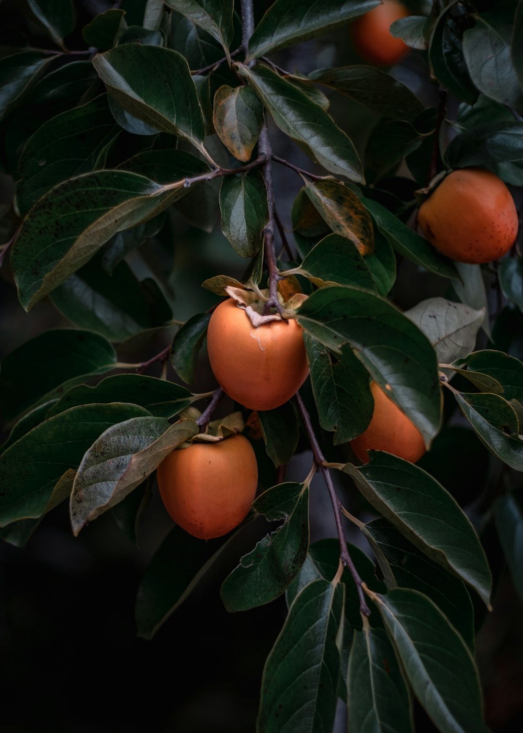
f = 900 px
**Question:** For a two-finger grasp, how wide is the leaf with brown edge at pixel column 238, row 119?
**Answer:** 3.4 cm.

**Question:** Range to the ripe persimmon at pixel column 256, row 357?
**Answer:** 53.9 cm.

**Question:** the ripe persimmon at pixel column 256, row 357 broader than 3.9 cm
**Answer:** Yes.

**Question:** how long the fruit stem at pixel column 334, row 504 in real life
**Answer:** 15.5 cm.

